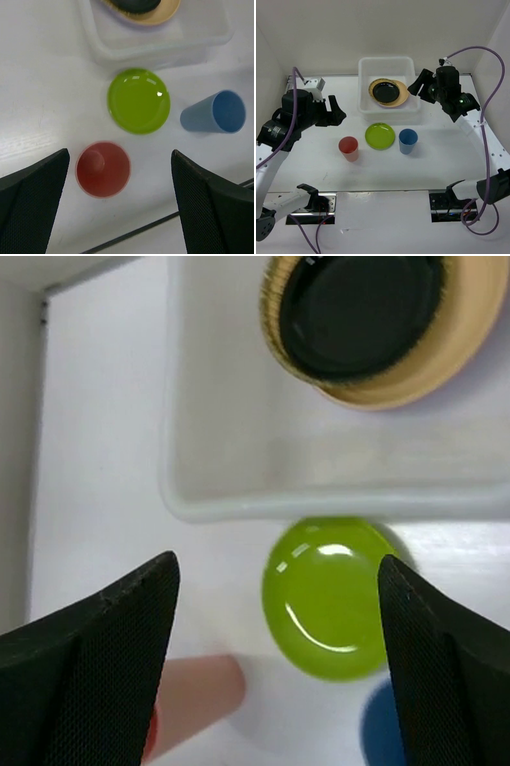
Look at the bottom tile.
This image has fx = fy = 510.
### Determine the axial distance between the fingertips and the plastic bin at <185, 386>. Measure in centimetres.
28.0 cm.

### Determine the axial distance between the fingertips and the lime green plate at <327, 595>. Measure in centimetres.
15.3 cm.

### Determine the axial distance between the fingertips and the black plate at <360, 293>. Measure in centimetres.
33.9 cm.

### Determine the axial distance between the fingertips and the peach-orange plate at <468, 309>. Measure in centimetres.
29.0 cm.

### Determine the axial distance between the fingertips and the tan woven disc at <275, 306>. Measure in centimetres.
36.8 cm.

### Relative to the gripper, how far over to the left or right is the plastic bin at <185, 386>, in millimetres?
94 mm to the left.

